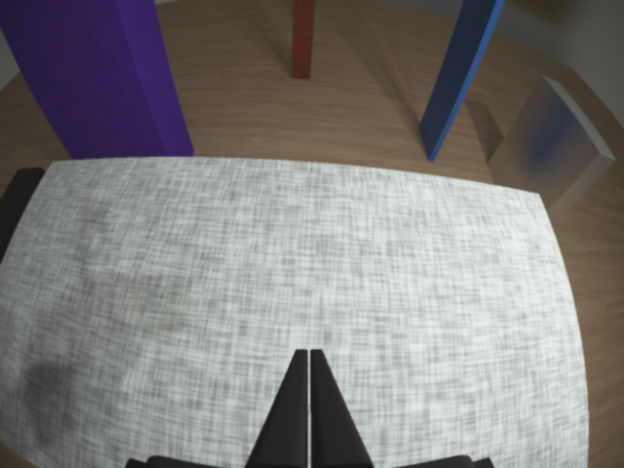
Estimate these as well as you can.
end effector tip to the spot at (138, 309) distance (centimetres): 28.6
fingertip approach offset of the spot at (535, 289) (centimetres): 20.7
the spot at (535, 289) lateral offset from jaws (centimetres): right 35.5
the spot at (183, 352) depth along approach from fingertips (centimetres): 13.9
the spot at (183, 352) left-right offset from the jaws (centimetres): left 14.7
